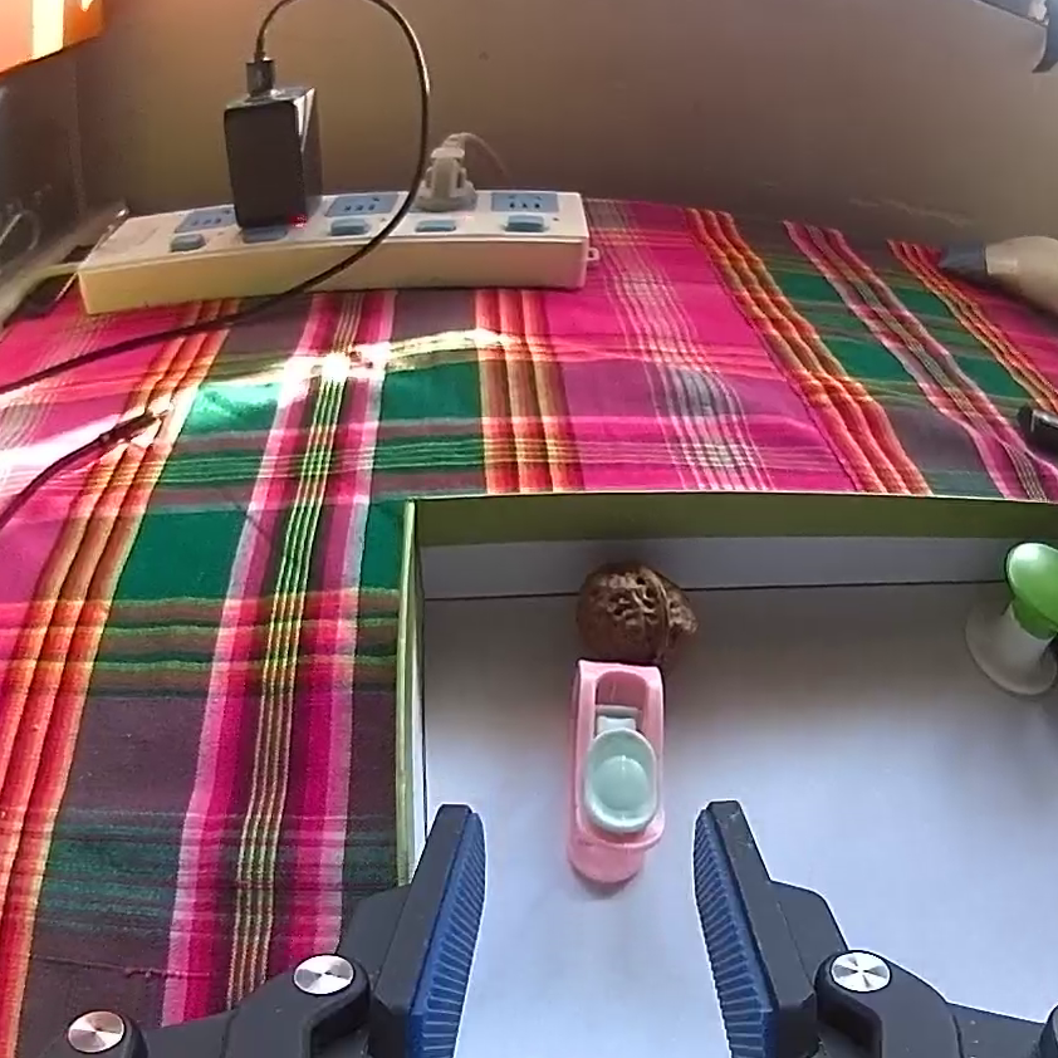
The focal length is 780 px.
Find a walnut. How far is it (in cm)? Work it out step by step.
Pixel: (637, 616)
Edge pixels: (577, 609), (695, 618)
Size in the image = sqrt((695 - 577)**2 + (618 - 609)**2) = 118 px
Physical size ~ 2.8 cm
Distance from the camera = focal length * physical size / size in the image = 780 * 2.8 / 118 = 18.5 cm
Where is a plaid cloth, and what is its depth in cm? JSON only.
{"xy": [121, 785], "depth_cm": 15.9}
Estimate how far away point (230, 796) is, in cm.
16.2
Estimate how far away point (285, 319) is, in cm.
30.4
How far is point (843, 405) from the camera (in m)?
0.288
